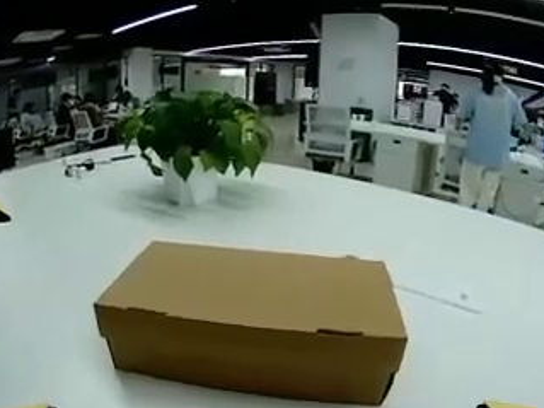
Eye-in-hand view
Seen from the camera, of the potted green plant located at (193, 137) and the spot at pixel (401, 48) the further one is the spot at pixel (401, 48).
